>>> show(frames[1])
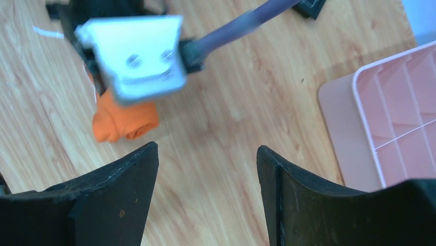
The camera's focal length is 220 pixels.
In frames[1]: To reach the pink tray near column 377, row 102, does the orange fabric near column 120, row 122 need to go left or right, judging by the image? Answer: Right.
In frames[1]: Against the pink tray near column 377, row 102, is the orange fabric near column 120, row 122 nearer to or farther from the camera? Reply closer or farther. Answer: Closer.
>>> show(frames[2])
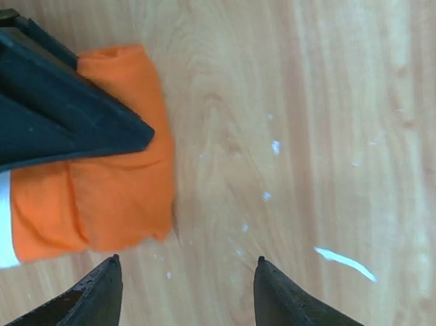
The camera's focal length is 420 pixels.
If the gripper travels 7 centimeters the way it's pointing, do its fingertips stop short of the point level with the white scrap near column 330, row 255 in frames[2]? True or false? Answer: False.
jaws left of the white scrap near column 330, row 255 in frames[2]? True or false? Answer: True.
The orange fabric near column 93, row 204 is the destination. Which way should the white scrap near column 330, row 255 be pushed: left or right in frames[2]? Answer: Left.
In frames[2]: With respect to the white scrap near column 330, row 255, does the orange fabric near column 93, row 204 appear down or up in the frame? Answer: Up.
